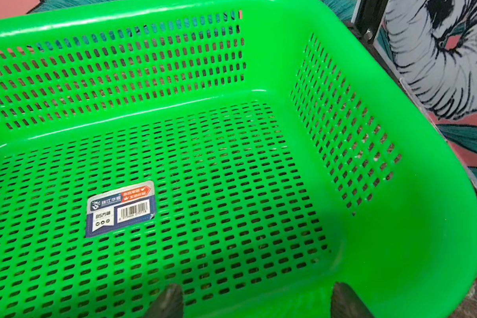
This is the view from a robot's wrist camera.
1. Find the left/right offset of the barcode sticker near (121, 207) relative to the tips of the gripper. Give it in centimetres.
10.8 cm to the left
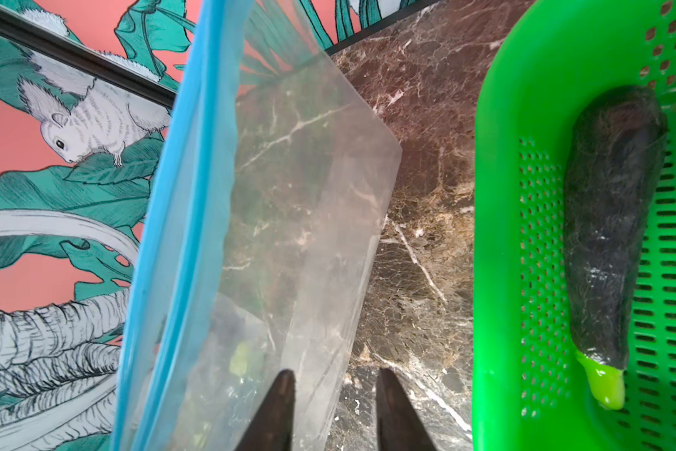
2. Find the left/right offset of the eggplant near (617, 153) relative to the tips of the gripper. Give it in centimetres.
15.2 cm to the right
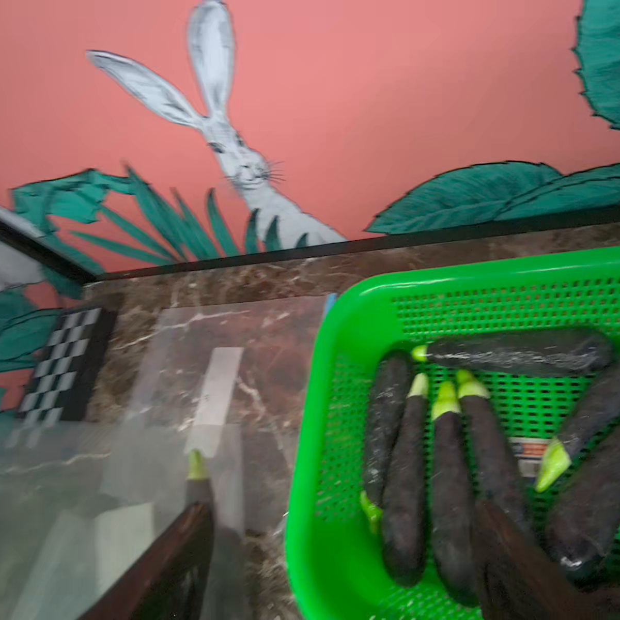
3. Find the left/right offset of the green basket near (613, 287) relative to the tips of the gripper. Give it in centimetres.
20.9 cm to the right
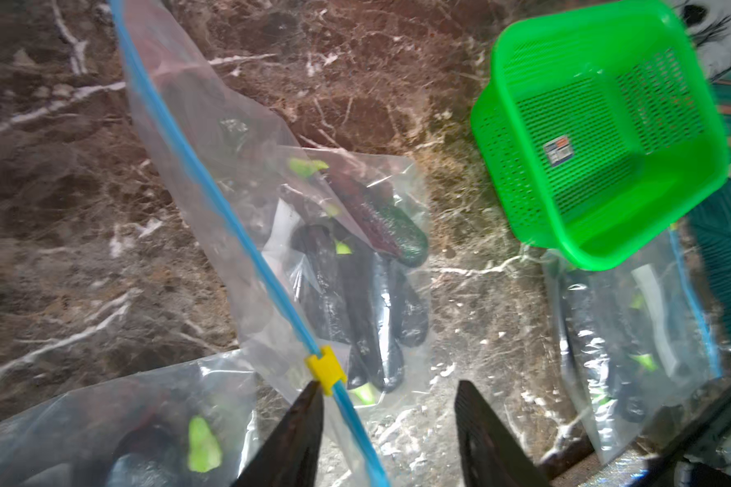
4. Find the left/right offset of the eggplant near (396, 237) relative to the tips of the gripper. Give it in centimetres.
1.0 cm to the right
